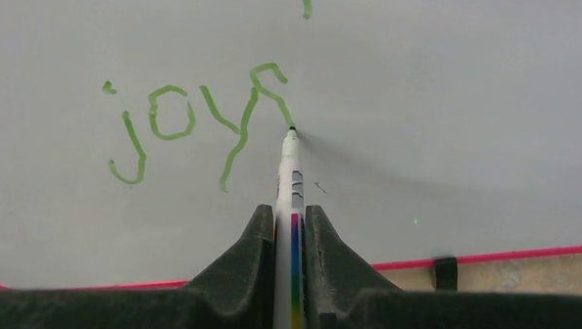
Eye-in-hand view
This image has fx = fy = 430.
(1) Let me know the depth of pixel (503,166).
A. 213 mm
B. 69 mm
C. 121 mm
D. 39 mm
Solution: A.
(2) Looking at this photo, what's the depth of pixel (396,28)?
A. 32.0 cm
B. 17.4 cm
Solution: B.
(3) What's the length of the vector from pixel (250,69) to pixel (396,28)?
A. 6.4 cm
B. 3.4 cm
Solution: A.
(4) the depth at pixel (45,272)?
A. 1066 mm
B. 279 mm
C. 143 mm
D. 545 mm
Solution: B.
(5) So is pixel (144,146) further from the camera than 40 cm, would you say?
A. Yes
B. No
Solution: B.
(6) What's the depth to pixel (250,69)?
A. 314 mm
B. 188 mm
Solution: B.
